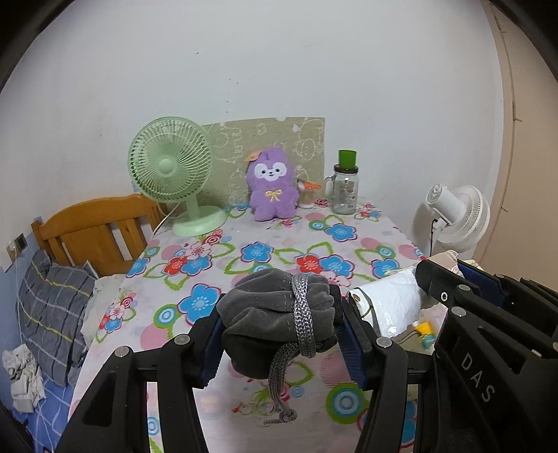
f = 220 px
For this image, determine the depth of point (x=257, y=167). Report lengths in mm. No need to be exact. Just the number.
588
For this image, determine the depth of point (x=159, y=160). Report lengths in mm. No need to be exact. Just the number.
392
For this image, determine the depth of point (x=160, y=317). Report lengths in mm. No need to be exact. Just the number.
319
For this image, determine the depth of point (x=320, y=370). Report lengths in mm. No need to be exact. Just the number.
243
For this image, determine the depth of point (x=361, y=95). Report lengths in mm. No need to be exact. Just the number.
547
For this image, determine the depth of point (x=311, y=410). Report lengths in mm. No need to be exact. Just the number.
195
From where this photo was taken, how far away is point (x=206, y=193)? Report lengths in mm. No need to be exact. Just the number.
685
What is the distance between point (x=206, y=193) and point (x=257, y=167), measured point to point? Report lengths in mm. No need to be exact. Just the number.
214
